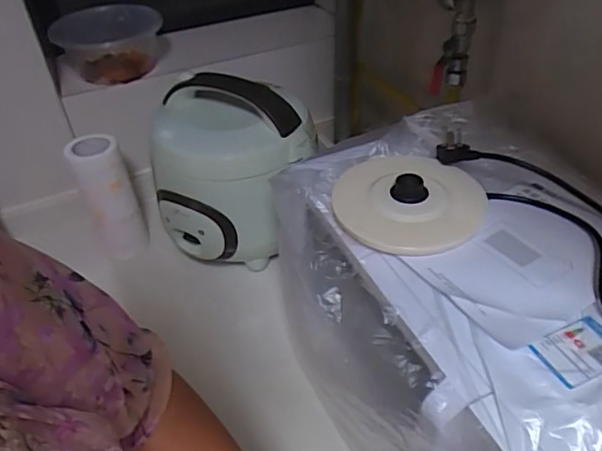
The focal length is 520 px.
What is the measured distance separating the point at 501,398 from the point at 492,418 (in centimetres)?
1.8

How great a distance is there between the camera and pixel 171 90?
76.4 centimetres

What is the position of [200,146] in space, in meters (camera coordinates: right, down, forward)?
(-0.135, -0.105, 0.703)

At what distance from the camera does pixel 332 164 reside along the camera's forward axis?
23.23 inches

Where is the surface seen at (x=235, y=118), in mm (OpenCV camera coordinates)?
(-92, -150, 733)

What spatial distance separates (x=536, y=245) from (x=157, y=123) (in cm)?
55.2

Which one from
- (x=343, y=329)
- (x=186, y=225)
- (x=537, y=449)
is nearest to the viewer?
(x=537, y=449)

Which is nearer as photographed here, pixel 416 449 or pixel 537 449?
pixel 537 449

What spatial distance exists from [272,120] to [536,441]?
19.31 inches

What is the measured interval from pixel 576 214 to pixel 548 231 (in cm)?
4.6

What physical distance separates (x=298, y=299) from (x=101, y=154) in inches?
15.39

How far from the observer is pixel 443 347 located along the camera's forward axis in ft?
1.368

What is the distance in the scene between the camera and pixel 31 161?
0.835 m

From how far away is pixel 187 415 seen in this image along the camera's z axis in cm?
36.4

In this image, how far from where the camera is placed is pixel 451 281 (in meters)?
0.459

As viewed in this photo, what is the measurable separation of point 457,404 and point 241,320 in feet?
1.711

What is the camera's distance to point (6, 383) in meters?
0.248

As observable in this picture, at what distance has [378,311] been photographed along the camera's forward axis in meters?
0.449

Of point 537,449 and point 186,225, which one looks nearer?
point 537,449

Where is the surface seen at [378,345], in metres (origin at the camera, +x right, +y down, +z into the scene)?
(0.065, 0.100, 0.436)

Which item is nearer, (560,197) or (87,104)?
(560,197)

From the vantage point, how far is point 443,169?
1.856 ft

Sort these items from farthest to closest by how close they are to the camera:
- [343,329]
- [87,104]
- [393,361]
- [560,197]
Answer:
[87,104]
[560,197]
[343,329]
[393,361]
